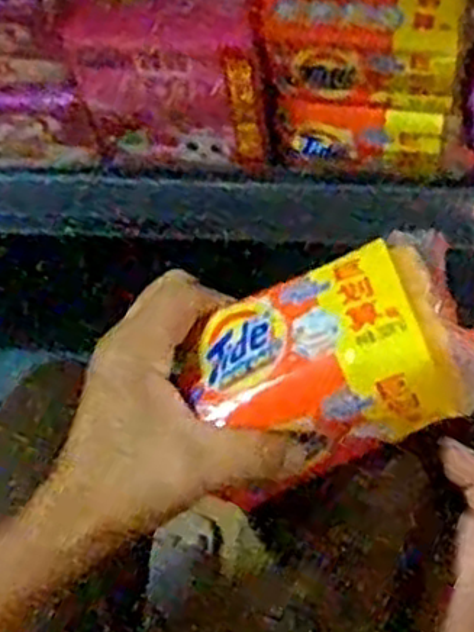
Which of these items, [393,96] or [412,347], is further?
[393,96]

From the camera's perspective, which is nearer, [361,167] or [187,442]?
[187,442]

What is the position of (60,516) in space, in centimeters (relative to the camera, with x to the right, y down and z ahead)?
(-7.0, 8.0, 39.3)

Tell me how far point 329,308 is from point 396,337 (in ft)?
0.104

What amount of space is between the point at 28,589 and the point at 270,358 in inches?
5.27

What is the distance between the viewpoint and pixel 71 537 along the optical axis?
1.283 feet

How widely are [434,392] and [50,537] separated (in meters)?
0.164

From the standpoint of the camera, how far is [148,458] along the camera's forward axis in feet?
1.251

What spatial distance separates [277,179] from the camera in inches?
24.70

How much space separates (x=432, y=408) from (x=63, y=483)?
15.3 centimetres

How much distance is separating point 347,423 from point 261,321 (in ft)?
0.178

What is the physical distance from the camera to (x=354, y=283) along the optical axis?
1.289 feet

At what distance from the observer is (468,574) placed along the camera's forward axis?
1.348 ft

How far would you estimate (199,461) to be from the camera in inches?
14.82

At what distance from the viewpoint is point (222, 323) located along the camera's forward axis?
402 mm

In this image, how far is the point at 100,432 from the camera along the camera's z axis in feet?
1.272

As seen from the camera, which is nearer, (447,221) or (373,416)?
(373,416)

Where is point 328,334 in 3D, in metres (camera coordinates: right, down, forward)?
(0.036, 0.007, 0.383)

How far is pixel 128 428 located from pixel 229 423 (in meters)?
0.039

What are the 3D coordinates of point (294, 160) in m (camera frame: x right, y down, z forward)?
(0.037, -0.099, 0.617)

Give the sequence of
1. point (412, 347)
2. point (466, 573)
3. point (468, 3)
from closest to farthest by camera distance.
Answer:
point (412, 347) → point (466, 573) → point (468, 3)

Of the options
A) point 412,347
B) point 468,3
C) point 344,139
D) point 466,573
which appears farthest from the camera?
point 344,139

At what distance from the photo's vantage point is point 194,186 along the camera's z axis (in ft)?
2.087
